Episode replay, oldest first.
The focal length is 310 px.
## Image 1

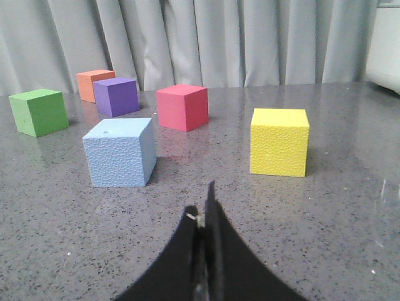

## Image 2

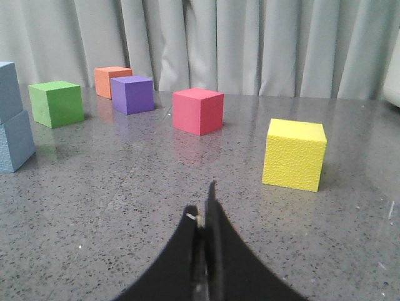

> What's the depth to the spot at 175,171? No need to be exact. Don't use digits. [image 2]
Thirty-seven centimetres.
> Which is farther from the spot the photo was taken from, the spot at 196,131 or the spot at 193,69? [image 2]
The spot at 193,69.
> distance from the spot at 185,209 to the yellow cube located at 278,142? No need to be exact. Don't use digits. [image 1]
Twenty-four centimetres.
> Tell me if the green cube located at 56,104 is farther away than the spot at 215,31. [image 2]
No.
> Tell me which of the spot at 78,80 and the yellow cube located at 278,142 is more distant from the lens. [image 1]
The spot at 78,80.
